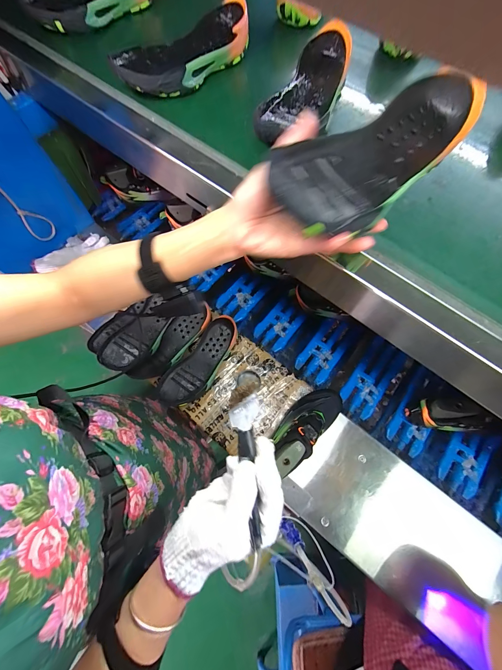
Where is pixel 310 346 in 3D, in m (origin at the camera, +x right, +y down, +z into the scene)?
(0.164, 0.032, 0.728)

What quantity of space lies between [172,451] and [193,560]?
272mm

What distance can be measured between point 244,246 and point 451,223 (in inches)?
11.69

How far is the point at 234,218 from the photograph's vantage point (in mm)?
282

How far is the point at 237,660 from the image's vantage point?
1052 millimetres

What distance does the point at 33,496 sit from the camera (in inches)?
7.52

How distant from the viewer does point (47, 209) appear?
27.73 inches

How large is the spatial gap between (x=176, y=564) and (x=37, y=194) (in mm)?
855

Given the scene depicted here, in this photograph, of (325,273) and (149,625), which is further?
(325,273)

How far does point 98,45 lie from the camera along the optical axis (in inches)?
19.19

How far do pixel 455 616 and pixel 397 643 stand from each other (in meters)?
0.15

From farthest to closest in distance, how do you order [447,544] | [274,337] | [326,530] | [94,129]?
[447,544], [274,337], [326,530], [94,129]

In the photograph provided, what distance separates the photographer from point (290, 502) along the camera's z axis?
0.57 m

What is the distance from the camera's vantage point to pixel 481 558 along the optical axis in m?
0.92

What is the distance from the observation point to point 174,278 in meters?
0.32

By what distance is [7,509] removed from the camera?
0.17 metres

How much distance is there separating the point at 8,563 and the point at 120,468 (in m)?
0.18

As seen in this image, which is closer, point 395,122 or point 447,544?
point 395,122

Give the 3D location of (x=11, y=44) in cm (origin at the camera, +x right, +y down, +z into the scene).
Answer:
(-43.5, -52.8, 48.0)

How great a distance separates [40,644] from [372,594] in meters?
0.89

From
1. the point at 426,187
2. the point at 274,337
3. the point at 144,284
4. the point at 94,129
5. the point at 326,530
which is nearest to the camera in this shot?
the point at 144,284

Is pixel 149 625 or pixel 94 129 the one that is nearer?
pixel 149 625

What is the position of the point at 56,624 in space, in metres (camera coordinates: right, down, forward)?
(-0.129, 0.191, 0.174)
